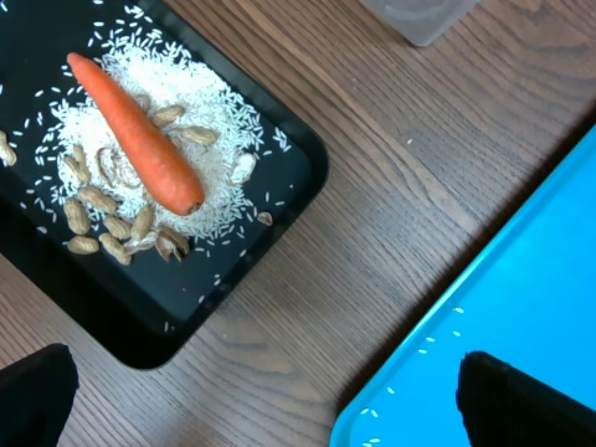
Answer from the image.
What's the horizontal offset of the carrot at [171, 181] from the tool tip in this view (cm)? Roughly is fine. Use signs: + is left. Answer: 6
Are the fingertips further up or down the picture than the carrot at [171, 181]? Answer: down
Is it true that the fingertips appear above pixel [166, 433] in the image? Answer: yes
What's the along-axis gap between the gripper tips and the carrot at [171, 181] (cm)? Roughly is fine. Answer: 15
